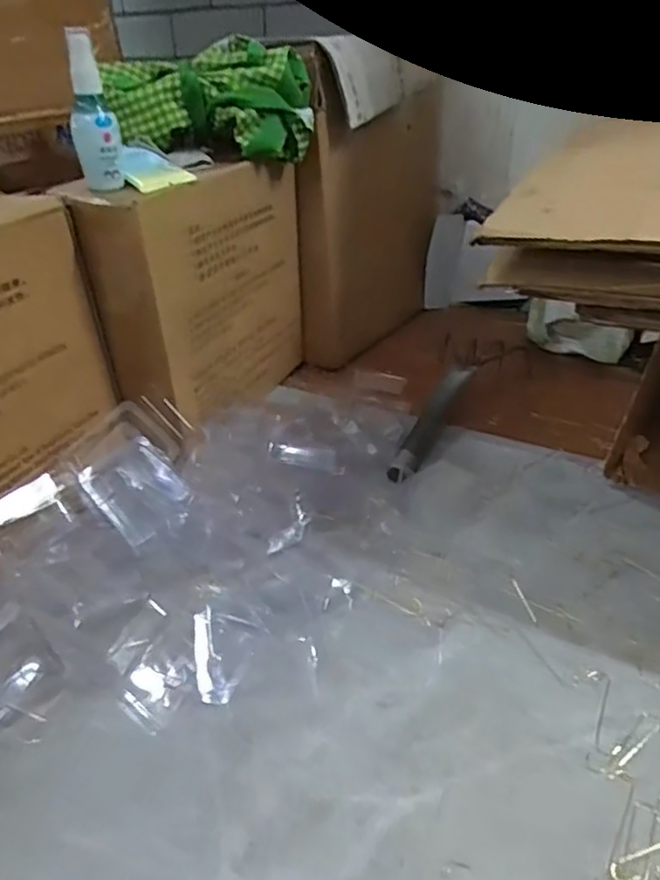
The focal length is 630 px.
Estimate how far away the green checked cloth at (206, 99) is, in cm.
65.5
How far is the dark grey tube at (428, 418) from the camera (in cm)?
68.8
